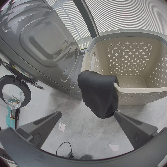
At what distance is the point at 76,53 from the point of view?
1.331 ft

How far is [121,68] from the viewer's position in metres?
0.347

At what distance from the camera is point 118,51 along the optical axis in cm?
24.7

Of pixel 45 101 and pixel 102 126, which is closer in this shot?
pixel 102 126

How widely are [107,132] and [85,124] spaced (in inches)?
6.80

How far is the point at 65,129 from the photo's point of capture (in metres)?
0.428

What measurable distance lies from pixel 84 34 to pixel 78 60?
500 millimetres

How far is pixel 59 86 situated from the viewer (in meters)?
0.283

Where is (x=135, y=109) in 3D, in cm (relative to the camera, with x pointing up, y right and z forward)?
(-17.9, 35.0, 27.1)

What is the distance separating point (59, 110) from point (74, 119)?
23.2 cm

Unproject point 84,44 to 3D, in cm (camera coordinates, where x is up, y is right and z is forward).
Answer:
(60.3, 1.6, 76.0)

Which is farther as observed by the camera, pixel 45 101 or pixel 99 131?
pixel 45 101

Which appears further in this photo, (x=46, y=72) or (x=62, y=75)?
(x=62, y=75)

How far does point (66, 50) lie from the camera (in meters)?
0.314

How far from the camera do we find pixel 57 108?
58.4 centimetres

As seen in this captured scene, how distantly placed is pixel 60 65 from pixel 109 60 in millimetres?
289

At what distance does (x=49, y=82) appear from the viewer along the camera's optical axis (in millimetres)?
238
